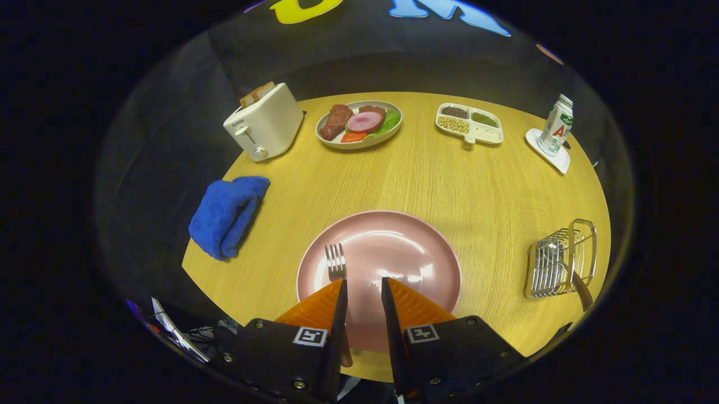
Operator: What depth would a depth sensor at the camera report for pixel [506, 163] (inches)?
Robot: 10.8
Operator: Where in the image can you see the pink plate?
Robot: [416, 252]
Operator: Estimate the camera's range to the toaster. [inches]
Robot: 12.0
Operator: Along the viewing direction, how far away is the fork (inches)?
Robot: 9.0
